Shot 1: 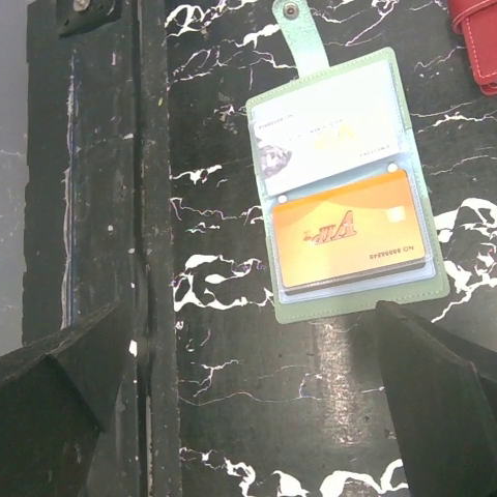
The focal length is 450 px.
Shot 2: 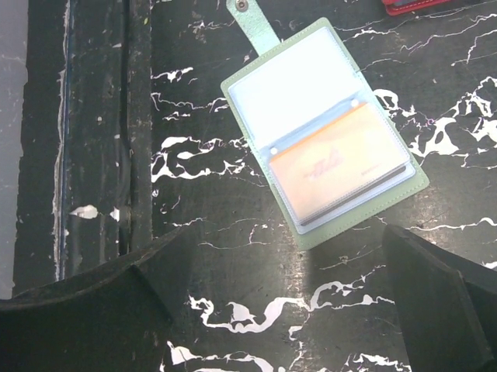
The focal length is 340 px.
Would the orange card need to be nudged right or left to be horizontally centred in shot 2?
left
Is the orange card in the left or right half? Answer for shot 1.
right
